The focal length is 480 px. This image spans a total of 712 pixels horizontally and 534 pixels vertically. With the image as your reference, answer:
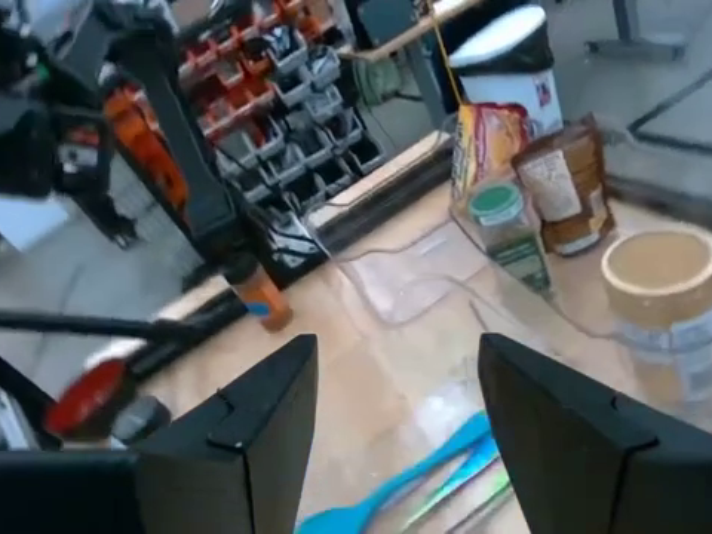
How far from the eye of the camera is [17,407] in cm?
61.2

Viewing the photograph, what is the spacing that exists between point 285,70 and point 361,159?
0.544 metres

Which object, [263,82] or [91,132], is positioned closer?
[91,132]

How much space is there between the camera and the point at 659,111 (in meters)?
2.159

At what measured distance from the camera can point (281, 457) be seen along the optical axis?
7.2 centimetres

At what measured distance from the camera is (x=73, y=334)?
24.54 inches

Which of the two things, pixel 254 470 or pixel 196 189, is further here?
pixel 196 189

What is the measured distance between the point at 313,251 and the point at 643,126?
2.049m

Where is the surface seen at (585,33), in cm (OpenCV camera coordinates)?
(157.2, -160.2, 327.8)

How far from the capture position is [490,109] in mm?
532

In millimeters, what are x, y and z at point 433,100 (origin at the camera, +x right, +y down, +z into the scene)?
(434, -931, 2677)

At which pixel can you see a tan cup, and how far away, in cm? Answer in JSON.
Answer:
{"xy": [660, 289], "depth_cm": 25.5}

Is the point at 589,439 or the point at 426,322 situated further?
the point at 426,322

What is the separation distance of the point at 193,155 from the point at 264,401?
58.5 cm

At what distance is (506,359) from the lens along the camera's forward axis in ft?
0.296

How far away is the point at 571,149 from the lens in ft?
1.365

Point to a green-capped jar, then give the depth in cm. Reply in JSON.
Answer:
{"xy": [505, 223], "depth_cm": 39.7}

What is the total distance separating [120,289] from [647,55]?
3.615 m

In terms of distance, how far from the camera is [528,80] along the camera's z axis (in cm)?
209.5
